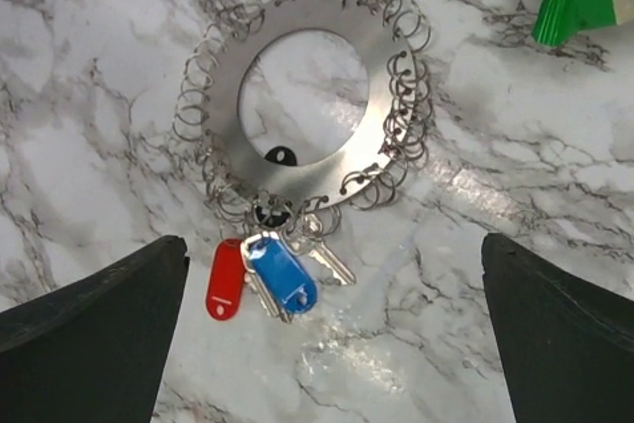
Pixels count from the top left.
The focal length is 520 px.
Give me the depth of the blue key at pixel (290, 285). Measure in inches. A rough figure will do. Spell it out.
twelve inches
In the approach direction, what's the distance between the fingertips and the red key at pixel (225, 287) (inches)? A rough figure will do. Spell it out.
three inches
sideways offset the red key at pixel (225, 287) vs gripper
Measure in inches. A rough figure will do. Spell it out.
left three inches
